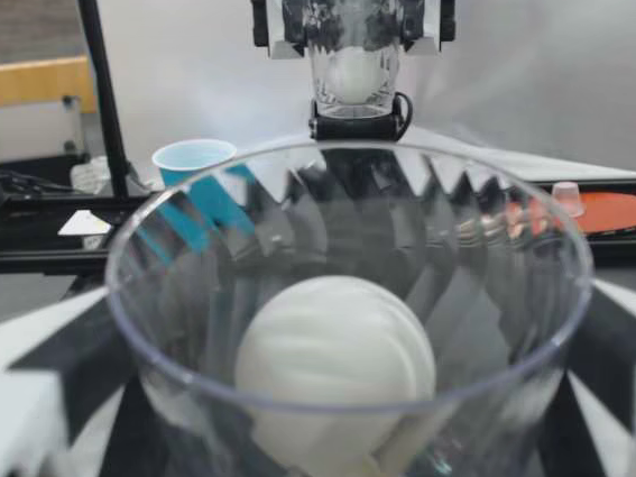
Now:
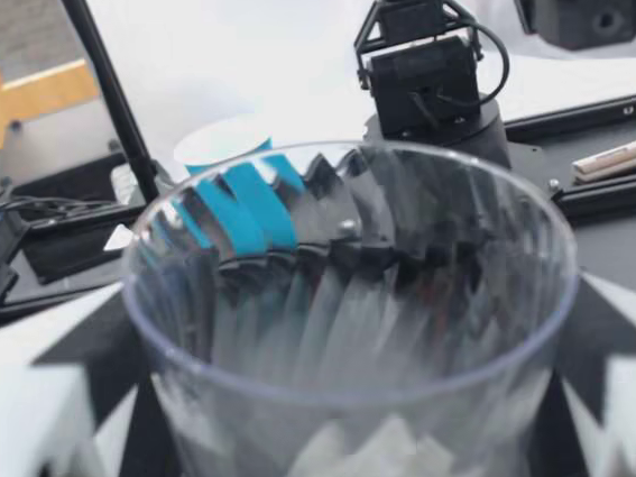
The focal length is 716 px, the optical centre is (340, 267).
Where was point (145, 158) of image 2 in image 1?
[121, 158]
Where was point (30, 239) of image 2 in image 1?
[6, 207]
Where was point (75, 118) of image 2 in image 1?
[34, 114]
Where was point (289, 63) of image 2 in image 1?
[255, 103]
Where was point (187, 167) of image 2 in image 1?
[162, 171]
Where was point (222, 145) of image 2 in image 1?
[192, 157]
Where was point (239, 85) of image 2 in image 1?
[210, 113]
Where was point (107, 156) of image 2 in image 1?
[61, 155]
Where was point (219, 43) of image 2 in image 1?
[200, 76]
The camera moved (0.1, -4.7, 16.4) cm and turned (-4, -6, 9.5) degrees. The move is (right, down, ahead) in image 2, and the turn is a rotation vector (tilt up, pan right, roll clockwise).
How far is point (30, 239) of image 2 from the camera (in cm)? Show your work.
Match in image 1: (6, 207)
Lens distortion: small
With the camera's turn undone = (6, 207) rotated by (4, 6, -9.5) degrees = (82, 208)
Parallax in x = 82 - 30 = 52 px
Pixels from centre = 82 - 340 = -258 px
Depth = (focal length × move right - pixels from centre × move ahead) / parallax = (716 × 0.1 - (-258) × 16.4) / 52 = (71.6 - (-4231.2)) / 52 = 4302.8 / 52 = 82.7 cm
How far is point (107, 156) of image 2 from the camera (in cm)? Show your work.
Match in image 1: (61, 155)
Lens distortion: small
With the camera's turn undone = (61, 155) rotated by (4, 6, -9.5) degrees = (123, 149)
Parallax in x = 123 - 107 = 16 px
Pixels from centre = 123 - 340 = -217 px
Depth = (focal length × move right - pixels from centre × move ahead) / parallax = (716 × 0.1 - (-217) × 16.4) / 16 = (71.6 - (-3558.8)) / 16 = 3630.4 / 16 = 226.9 cm
